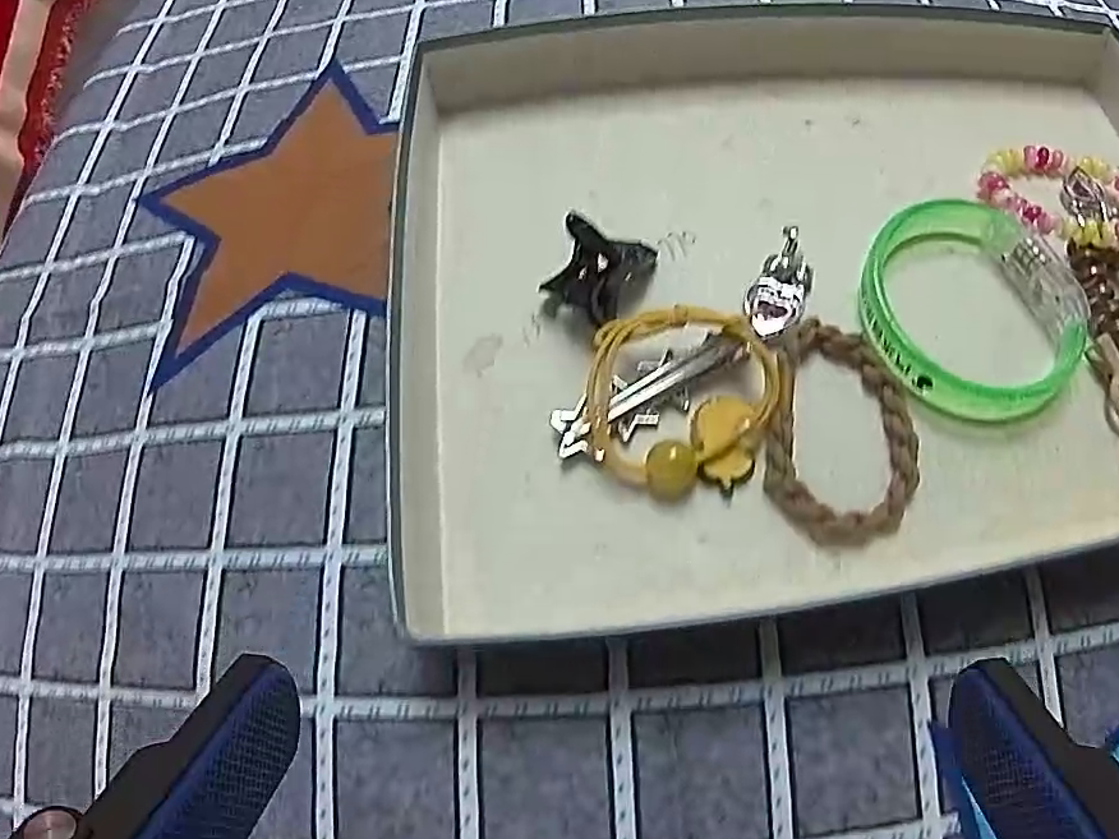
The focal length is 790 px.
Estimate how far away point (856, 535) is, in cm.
20.3
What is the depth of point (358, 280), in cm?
24.8
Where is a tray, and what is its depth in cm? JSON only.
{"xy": [695, 130], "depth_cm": 26.6}
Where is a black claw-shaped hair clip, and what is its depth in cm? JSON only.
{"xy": [603, 263], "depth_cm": 22.3}
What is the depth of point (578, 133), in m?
0.267
